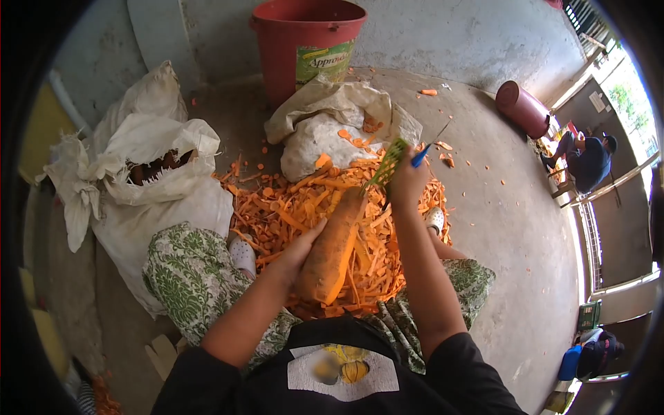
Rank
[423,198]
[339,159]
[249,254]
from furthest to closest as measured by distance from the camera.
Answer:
1. [423,198]
2. [339,159]
3. [249,254]

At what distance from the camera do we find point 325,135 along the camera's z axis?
29.50 inches

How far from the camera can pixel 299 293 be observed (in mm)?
282

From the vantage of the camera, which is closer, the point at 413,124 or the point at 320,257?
the point at 320,257

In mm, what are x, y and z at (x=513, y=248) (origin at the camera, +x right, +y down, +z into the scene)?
(1096, 221, 1011)

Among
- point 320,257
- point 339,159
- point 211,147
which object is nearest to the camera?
point 320,257

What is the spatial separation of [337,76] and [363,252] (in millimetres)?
709

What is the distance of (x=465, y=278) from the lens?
388 millimetres

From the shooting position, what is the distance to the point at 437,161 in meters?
1.037

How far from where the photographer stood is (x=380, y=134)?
2.962ft

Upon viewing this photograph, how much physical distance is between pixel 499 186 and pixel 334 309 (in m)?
1.286

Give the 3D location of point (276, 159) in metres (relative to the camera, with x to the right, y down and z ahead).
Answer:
(-0.275, -0.230, 0.859)

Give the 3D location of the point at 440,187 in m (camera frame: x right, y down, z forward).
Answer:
(0.468, -0.121, 0.926)

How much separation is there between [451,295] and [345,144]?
0.657 meters

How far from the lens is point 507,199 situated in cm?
109.9

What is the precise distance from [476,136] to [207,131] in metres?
1.569

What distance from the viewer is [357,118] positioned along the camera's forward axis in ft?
2.743

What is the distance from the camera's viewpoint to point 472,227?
96.7cm

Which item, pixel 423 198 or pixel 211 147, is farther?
pixel 423 198

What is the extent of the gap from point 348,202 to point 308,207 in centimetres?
33.1

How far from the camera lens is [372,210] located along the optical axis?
61.7 cm

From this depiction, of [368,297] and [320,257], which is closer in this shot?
[320,257]

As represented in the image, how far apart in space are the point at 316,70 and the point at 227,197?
1.869 ft
